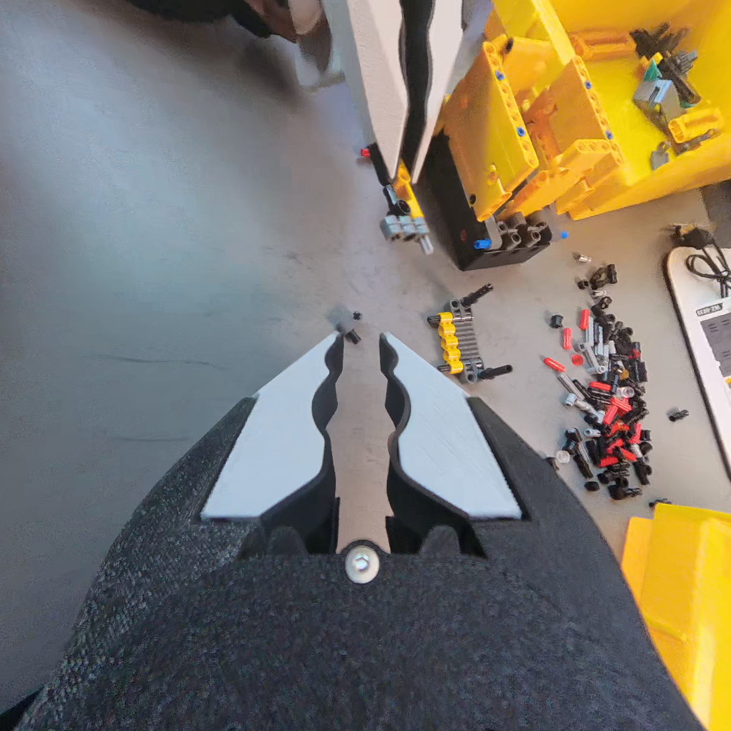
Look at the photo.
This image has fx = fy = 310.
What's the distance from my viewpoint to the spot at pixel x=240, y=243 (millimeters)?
The camera is 172mm from the spot at pixel x=240, y=243.

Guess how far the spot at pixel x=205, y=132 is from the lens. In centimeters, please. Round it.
About 18cm.

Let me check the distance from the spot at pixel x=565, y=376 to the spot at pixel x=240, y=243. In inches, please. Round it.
Around 9in, point to point.

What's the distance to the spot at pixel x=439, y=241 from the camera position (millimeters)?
Roughly 213mm.

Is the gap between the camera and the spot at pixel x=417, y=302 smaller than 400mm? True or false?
True

